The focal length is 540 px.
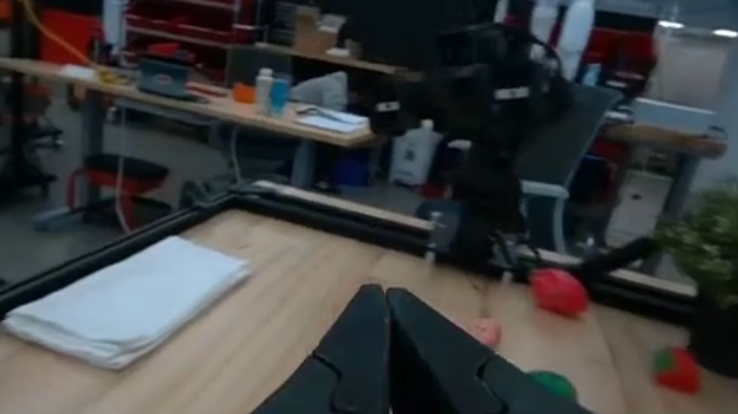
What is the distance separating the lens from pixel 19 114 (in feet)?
9.90

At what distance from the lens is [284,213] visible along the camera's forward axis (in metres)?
0.84

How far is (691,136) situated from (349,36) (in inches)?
110.88

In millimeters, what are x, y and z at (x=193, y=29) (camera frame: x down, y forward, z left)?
(-1458, 4408, 1441)

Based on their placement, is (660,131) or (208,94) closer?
(660,131)

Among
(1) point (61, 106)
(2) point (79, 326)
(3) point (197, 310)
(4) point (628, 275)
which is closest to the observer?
(2) point (79, 326)

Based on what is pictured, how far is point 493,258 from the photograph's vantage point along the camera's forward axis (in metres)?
0.78

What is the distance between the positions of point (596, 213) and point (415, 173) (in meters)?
1.21

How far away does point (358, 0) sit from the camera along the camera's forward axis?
4.45 metres

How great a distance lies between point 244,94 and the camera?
2698 millimetres

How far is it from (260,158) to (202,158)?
1.12 meters

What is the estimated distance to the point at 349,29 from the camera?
4.48 meters

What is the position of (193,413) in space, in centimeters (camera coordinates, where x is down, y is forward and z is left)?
(15.0, 38.1, 12.7)

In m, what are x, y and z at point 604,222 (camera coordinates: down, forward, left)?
(0.097, 3.467, -1.464)

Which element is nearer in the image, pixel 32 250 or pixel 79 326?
pixel 79 326

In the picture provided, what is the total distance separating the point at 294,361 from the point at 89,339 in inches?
6.68

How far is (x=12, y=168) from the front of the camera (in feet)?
10.06

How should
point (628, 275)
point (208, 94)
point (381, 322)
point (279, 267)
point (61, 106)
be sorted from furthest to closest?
1. point (61, 106)
2. point (208, 94)
3. point (628, 275)
4. point (279, 267)
5. point (381, 322)

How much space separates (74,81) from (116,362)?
8.316 feet

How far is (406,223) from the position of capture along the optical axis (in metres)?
0.87

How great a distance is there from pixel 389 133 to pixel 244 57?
10.251 feet

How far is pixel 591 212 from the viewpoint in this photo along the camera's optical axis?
11.509 ft

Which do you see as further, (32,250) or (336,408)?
(32,250)
